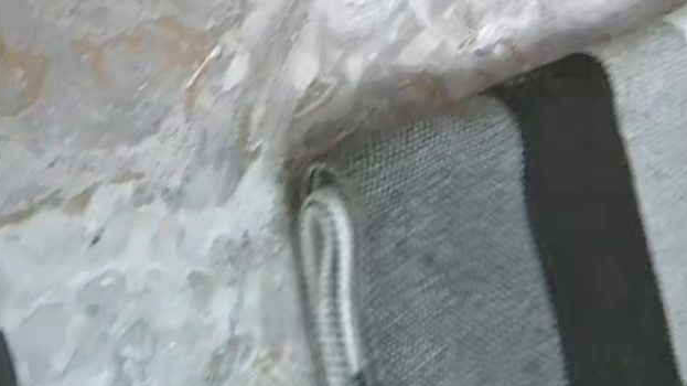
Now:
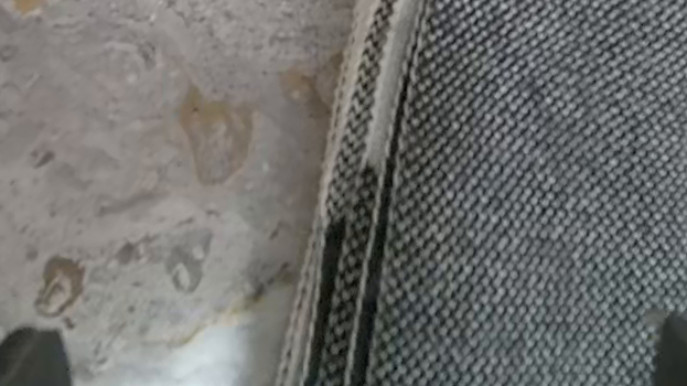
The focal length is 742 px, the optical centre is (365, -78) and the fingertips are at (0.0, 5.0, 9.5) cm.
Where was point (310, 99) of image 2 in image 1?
[93, 65]
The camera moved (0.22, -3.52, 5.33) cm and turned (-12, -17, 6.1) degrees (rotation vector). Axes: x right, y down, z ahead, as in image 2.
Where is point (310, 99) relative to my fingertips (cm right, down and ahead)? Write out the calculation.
Same point in image 1: (93, 65)
Lens distortion: small
Without the rotation = (93, 65) rotated by (12, 17, -6.1) degrees = (335, -82)
Parallax in y = -82 - 99 = -181 px
Pixels from centre = -82 - (-78) = -4 px
Depth = (focal length * move down - pixels from centre * move ahead) / parallax = (742 * (-3.52) - (-4) * 5.33) / (-181) = (-2611.84 - (-21.32)) / (-181) = -2590.52 / (-181) = 14.3 cm
Right of the camera: about -1.0 cm
Down from the camera: about 3.2 cm
Offset = (right, down, depth) - fingertips = (-1.0, 3.2, 14.3) - (0.0, 5.0, 9.5) = (-1.0, -1.8, 4.8) cm
Between the fingers? no
